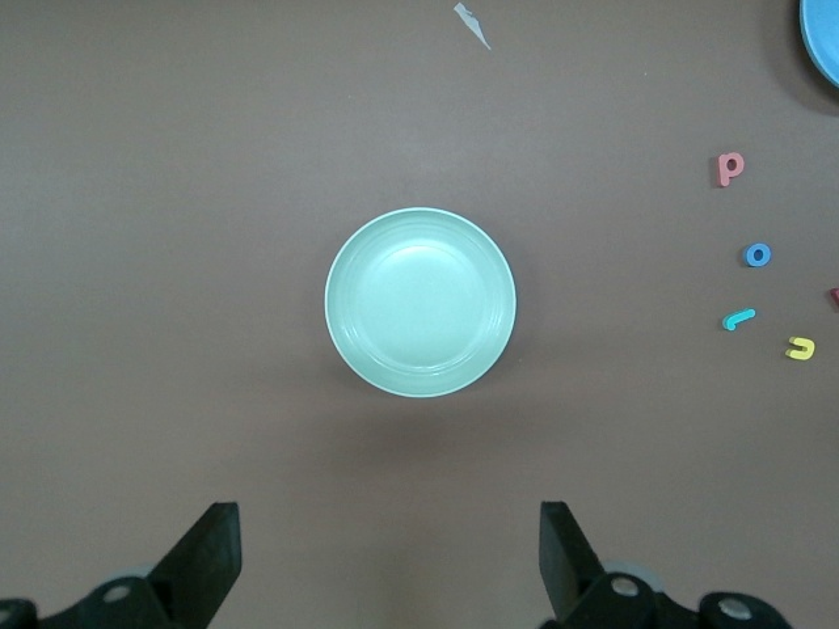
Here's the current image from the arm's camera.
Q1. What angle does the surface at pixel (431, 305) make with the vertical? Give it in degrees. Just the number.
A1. 89

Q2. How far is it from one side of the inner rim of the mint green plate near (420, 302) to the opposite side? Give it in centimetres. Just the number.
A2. 18

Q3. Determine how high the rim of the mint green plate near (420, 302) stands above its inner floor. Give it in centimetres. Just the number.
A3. 2

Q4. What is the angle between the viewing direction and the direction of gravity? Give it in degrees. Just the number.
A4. 8

